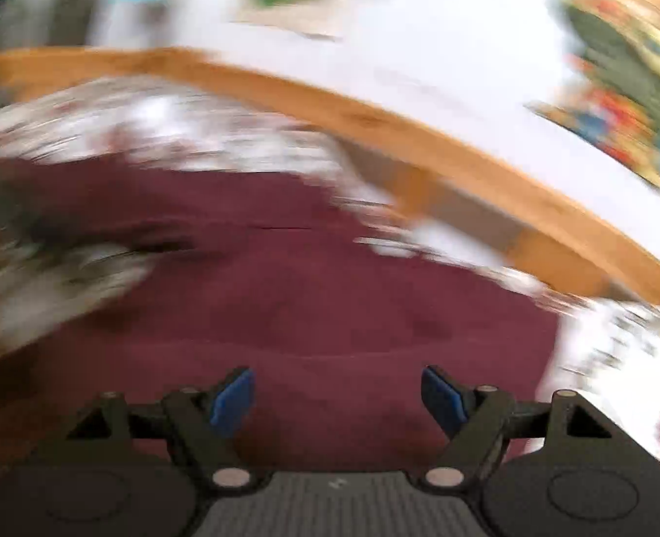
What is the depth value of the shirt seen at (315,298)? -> It's 0.301 m away.
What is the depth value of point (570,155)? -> It's 0.408 m away.
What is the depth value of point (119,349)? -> It's 0.188 m away.
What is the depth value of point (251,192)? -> It's 0.418 m away.
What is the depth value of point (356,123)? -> It's 0.491 m away.
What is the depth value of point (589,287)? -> It's 0.376 m away.
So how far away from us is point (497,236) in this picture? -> Its depth is about 0.448 m.
